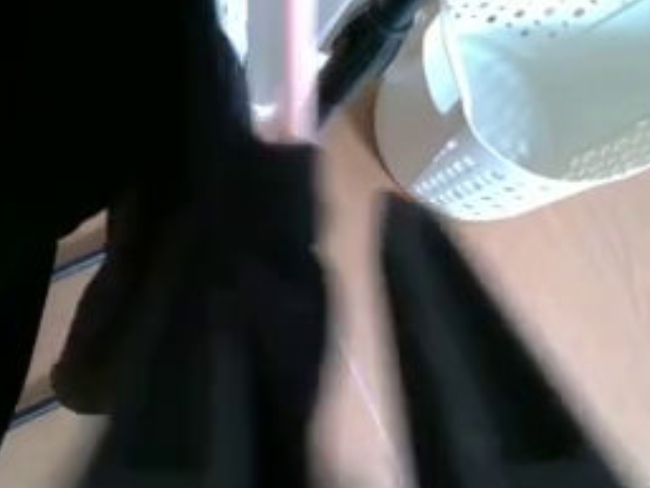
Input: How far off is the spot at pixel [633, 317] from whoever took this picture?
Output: Approx. 143 cm
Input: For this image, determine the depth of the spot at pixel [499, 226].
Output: Approx. 141 cm
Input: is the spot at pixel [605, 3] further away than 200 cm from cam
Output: No
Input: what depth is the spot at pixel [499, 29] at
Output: Approx. 138 cm
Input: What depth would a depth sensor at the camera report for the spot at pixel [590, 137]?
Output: Approx. 135 cm
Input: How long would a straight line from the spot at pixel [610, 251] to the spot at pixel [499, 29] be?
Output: Approx. 42 cm
